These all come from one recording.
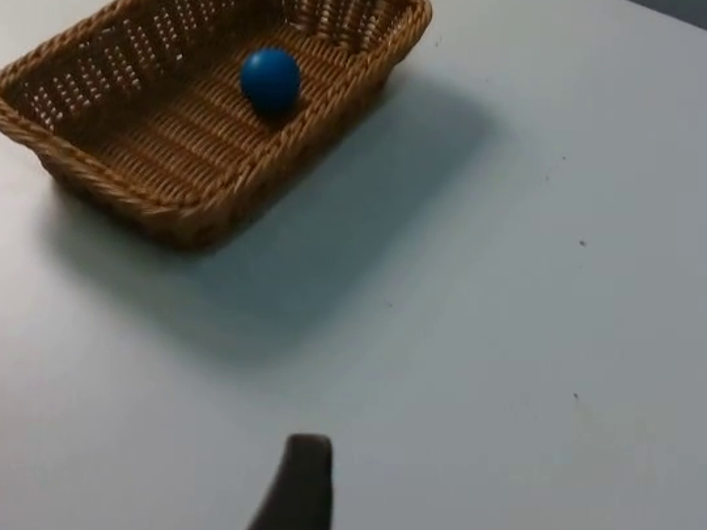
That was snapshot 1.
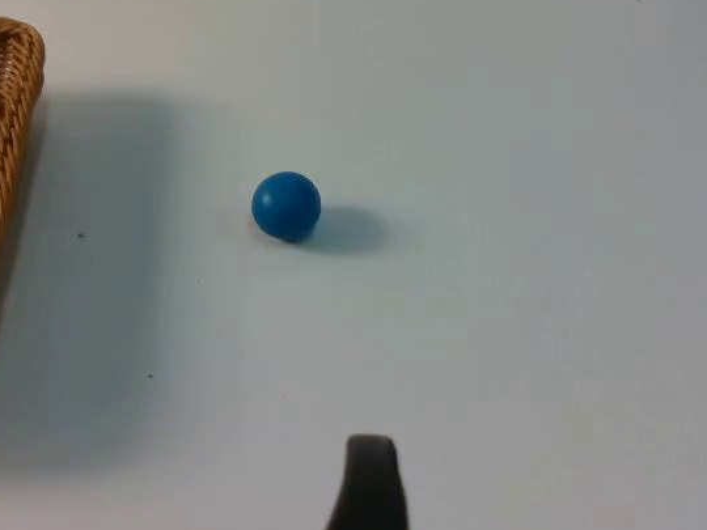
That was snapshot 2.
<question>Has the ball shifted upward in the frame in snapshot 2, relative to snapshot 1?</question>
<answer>no</answer>
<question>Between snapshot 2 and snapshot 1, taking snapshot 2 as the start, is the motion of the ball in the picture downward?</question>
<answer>no</answer>
